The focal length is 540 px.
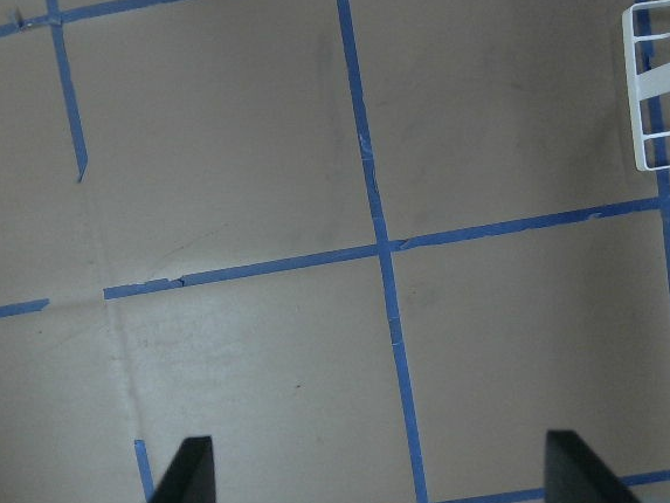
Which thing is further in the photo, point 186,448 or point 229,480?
point 229,480

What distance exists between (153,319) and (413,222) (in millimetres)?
245

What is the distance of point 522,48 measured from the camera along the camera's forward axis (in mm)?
446

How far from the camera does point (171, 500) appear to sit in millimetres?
114

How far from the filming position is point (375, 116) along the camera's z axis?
0.457m

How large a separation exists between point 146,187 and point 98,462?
25.8cm

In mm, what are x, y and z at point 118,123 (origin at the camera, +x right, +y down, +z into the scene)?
(-186, -110, 468)

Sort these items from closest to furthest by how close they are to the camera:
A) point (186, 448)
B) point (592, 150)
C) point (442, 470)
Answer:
point (186, 448), point (592, 150), point (442, 470)

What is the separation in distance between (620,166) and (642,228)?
0.056 meters

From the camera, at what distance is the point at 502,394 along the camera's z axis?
0.476 meters

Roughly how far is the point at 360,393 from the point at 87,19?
39.9cm

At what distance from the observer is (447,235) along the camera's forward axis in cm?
46.4

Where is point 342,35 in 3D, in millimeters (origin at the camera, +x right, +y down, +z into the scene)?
(6, -179, 451)

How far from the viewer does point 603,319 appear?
0.465 meters

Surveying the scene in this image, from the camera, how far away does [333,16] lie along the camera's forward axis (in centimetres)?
45.0

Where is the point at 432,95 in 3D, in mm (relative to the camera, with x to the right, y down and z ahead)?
(81, -130, 453)

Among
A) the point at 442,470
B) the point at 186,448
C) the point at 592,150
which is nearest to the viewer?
the point at 186,448

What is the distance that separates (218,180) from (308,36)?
14.3cm

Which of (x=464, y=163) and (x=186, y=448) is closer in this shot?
(x=186, y=448)

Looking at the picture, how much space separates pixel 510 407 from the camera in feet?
1.566

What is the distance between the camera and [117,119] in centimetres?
46.8

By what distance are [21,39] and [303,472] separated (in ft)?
1.484
